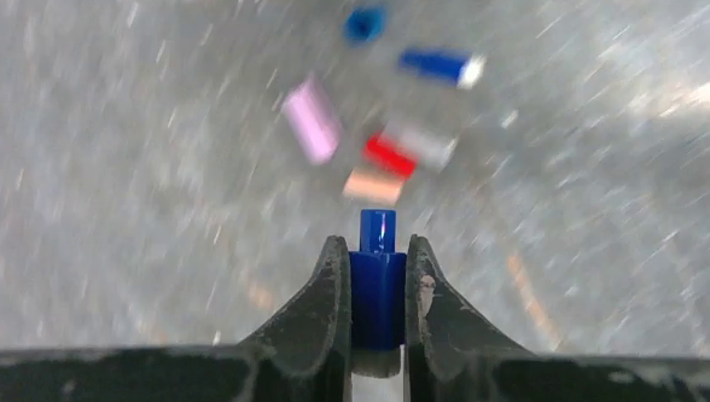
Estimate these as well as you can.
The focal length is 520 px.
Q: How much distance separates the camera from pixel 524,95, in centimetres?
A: It's about 26.7 centimetres away.
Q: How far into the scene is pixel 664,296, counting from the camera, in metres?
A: I'd estimate 0.286 metres.
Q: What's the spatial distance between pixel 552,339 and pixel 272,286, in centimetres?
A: Straight line: 18.2 centimetres.
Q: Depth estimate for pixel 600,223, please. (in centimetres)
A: Maybe 28.1 centimetres.
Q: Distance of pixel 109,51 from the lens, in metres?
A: Roughly 0.323 metres from the viewpoint.
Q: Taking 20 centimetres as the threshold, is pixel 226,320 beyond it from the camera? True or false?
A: True.
